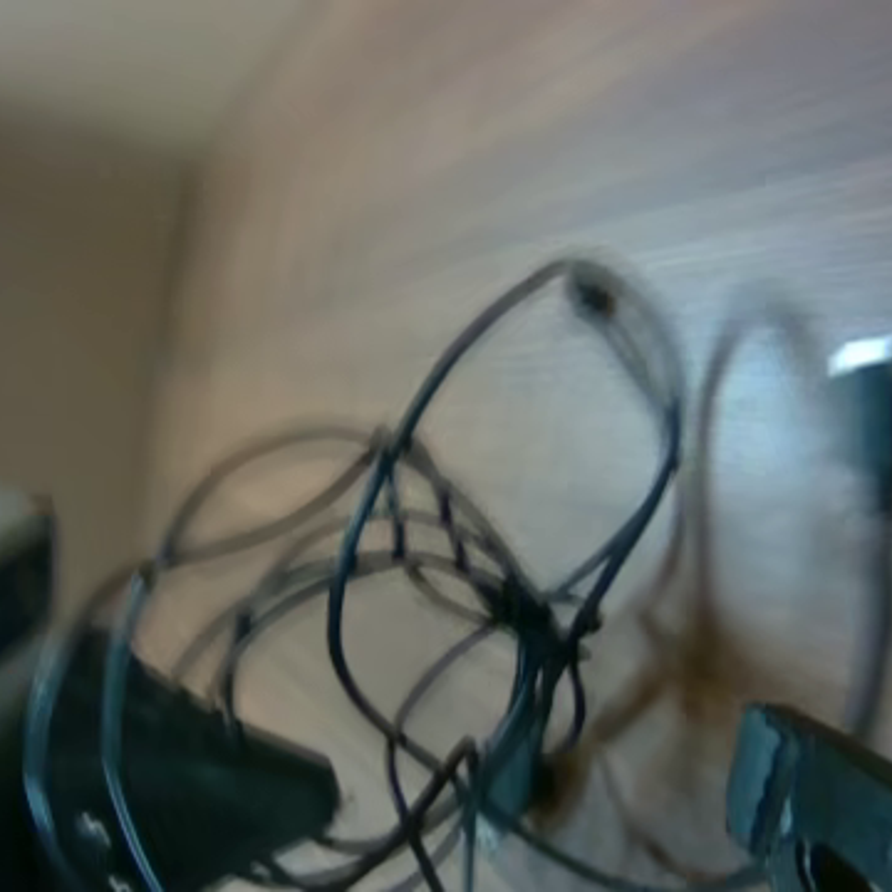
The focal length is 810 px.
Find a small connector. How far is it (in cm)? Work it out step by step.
Position in the image: (868, 362)
Opposite edges: (868, 338), (868, 479)
Apparent span = 479 − 338 = 141 px
Physical span ≈ 3.4 cm
Depth = focal length × physical span / apparent span = 810 × 3.4 / 141 = 19.5 cm
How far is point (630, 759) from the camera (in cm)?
23.7
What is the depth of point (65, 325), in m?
0.956
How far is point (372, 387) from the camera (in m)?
0.433
